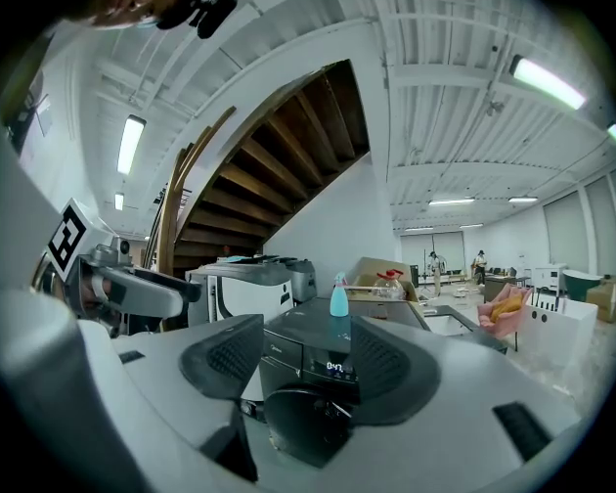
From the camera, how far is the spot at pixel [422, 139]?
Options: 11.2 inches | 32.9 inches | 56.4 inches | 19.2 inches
56.4 inches
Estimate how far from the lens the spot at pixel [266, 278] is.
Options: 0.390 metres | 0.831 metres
0.831 metres
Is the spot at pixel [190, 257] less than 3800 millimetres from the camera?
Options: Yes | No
Yes
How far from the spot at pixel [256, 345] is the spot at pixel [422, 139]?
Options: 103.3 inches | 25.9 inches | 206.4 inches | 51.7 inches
103.3 inches
